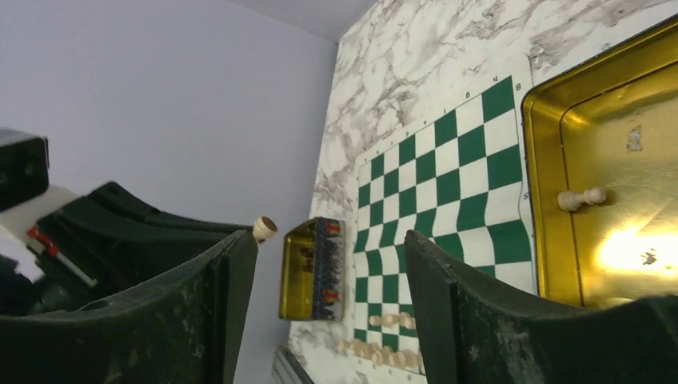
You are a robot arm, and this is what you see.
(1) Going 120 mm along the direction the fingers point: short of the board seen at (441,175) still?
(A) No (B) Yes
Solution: (B) Yes
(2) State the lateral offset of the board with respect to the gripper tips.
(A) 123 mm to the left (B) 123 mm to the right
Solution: (B) 123 mm to the right
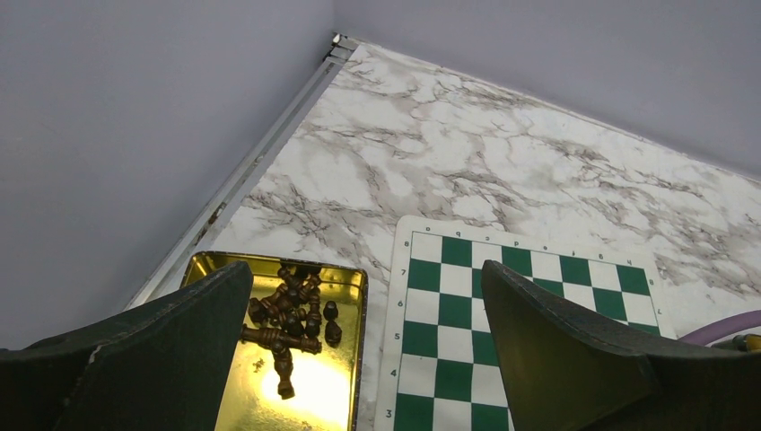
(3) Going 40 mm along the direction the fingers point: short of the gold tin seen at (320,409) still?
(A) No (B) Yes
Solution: (A) No
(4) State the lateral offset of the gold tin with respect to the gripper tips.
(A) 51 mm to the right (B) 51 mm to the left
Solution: (B) 51 mm to the left
